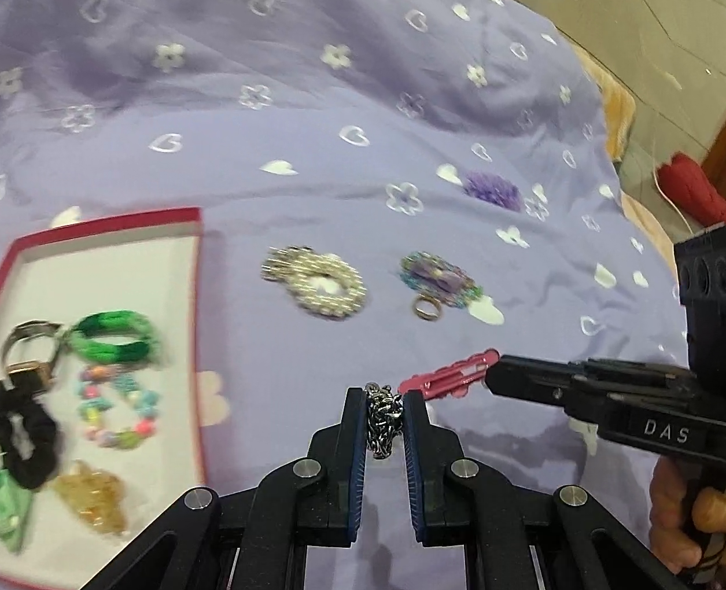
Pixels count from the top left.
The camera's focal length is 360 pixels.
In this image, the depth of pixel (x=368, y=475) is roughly 0.188 m.
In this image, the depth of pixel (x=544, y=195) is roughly 0.602 m.
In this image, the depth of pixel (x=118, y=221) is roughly 0.259 m.
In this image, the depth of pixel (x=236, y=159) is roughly 0.358 m.
